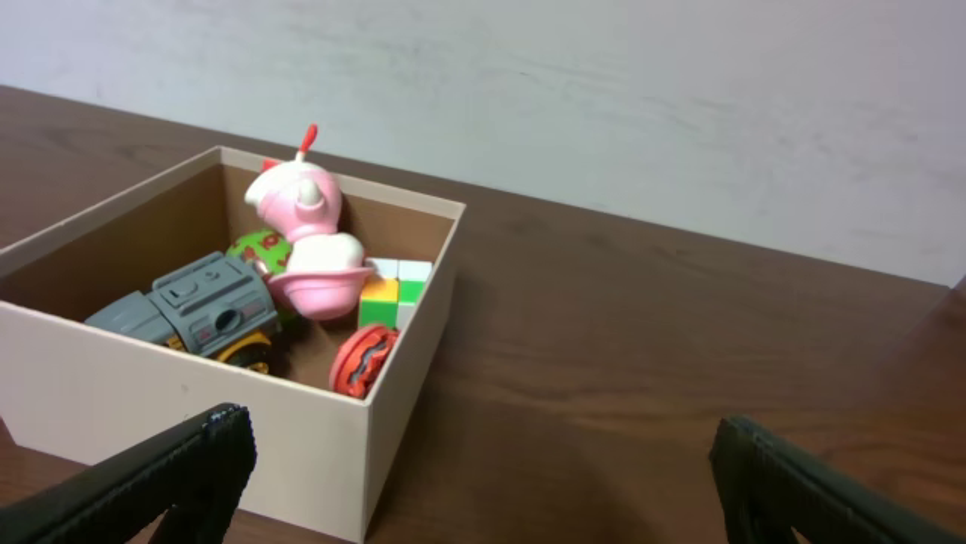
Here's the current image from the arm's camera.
In the direction the gripper is pointing, how far off is the car at <204, 307>? Report lengths in millimeters. -> ~143mm
lateral delta fingertips to the car at <204, 307>
Report lengths in millimeters. -> 139mm to the left
How big is the sideways gap from the hand to the container at <180, 377>, and which way? Report lengths in millimeters. -> 116mm to the left
Along the approach vector, what's the offset from the TCP to the container at <180, 377>? Report lengths in millimeters. -> ~81mm
